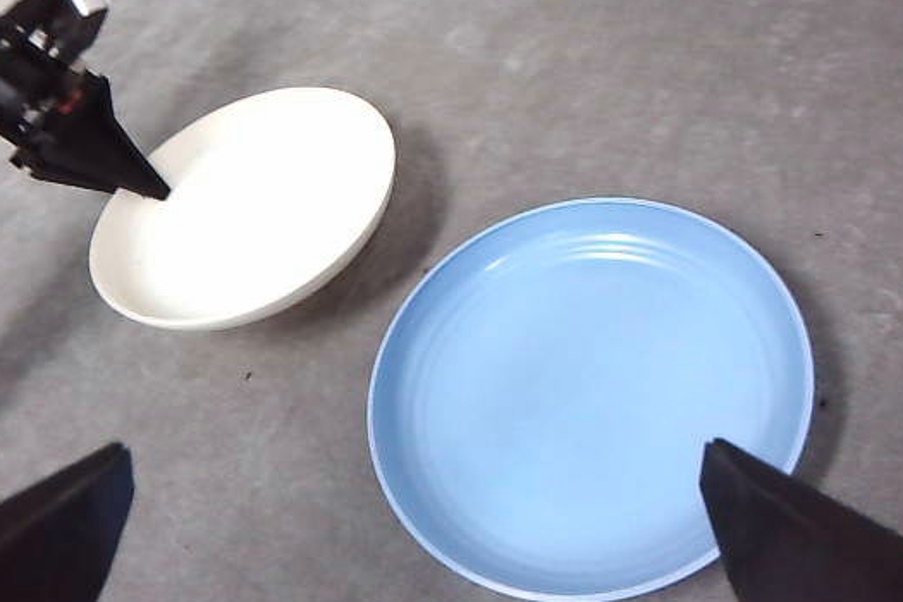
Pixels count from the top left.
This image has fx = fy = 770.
### side-to-side offset of the blue plate at (561, 368) from fingertips
Roughly is fine. Use a full sentence.
The side offset from the fingertips to the blue plate at (561, 368) works out to 7 cm to the right.

### How much left-right adjustment before the fingers are lined up with the white plate at (282, 174)? Roughly is fine. Use a full sentence.
The lateral shift required before the jaws line up with the white plate at (282, 174) is 9 cm to the left.

### Tell me the along-axis distance from the gripper's tips to the white plate at (282, 174). Roughly is fine. Use a full sentence.
In the pointing direction, the distance still to close between the jaws and the white plate at (282, 174) is 40 cm.

### Moving forward 11 cm along where it's aimed, does the hand stay short of the blue plate at (561, 368)? Answer yes or no.
Yes.

